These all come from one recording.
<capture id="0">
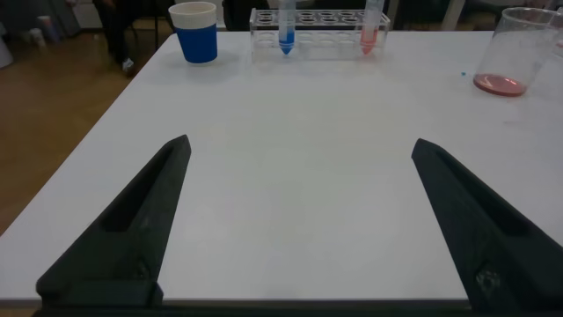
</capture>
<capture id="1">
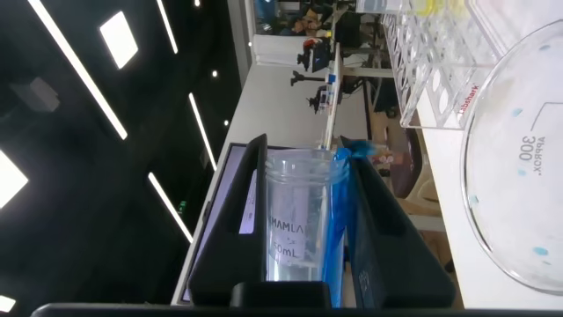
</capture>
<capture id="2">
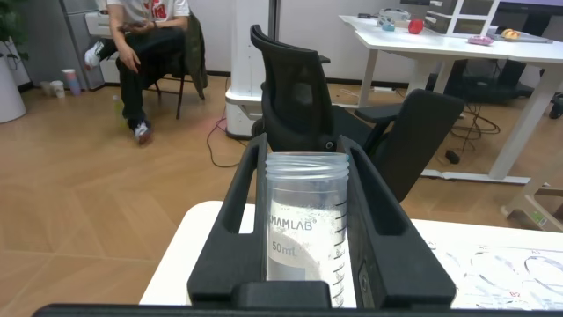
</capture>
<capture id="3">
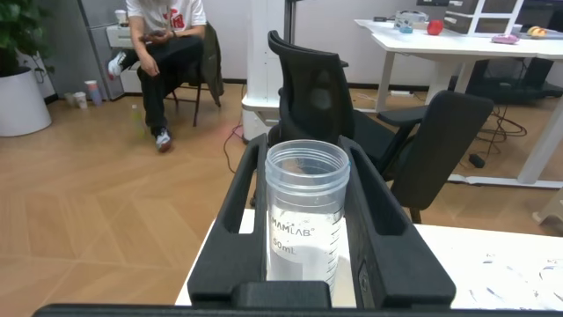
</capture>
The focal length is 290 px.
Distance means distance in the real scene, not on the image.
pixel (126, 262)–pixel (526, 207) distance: 186.0 centimetres
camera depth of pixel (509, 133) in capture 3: 209.1 centimetres
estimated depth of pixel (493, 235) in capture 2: 30.5 centimetres
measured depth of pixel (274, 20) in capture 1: 499.9 centimetres
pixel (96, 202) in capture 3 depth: 139.8 centimetres
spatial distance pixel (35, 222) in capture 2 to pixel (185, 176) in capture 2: 65.9 centimetres
